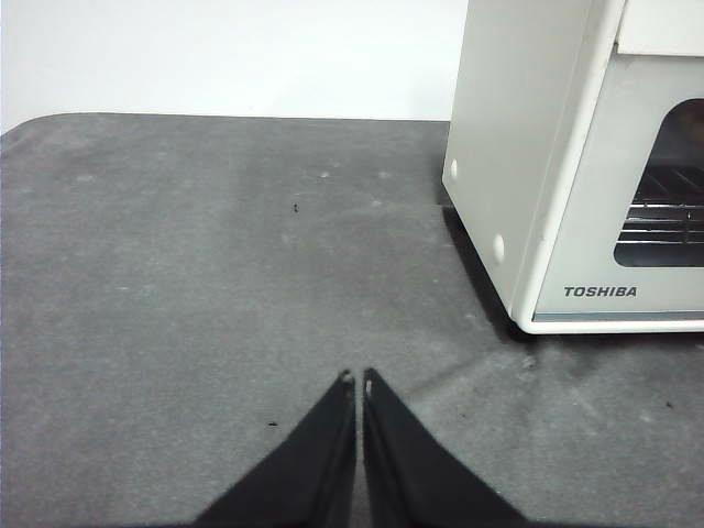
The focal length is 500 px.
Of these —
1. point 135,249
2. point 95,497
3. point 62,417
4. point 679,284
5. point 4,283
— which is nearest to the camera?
point 95,497

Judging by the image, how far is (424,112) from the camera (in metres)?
0.697

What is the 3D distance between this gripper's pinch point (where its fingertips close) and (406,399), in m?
0.156

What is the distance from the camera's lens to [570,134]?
0.221 meters

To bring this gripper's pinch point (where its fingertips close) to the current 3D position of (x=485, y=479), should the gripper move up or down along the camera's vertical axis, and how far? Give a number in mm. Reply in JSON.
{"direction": "down", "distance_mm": 70}

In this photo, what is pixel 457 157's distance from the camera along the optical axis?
394 millimetres

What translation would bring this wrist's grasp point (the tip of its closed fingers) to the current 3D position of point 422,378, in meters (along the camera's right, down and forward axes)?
(0.035, 0.035, 0.161)

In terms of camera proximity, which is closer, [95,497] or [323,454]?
[323,454]

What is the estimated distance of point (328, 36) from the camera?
63.3 cm

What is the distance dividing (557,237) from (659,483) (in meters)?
0.124

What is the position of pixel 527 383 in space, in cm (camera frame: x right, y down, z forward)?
(9.5, 6.7, 28.4)

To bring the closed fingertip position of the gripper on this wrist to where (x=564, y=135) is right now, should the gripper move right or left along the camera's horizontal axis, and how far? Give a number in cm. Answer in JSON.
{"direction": "right", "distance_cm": 9.0}

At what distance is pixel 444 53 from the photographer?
2.151 ft

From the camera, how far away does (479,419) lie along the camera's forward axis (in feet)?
0.857

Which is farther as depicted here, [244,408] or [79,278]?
[79,278]

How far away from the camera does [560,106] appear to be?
0.728 ft

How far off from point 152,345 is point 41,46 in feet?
1.704

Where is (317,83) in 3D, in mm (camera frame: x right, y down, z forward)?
(-57, -241, 663)

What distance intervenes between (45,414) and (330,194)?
0.305 meters

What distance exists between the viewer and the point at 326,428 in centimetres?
9.0

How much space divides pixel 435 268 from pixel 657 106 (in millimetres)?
193

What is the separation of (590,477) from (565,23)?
20.5cm

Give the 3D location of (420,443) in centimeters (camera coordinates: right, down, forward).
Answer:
(1.0, 3.0, 8.4)

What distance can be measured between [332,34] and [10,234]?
429mm

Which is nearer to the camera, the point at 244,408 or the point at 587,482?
the point at 587,482

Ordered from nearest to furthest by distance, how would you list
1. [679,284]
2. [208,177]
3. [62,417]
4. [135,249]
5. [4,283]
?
[62,417]
[679,284]
[4,283]
[135,249]
[208,177]

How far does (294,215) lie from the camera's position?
446 millimetres
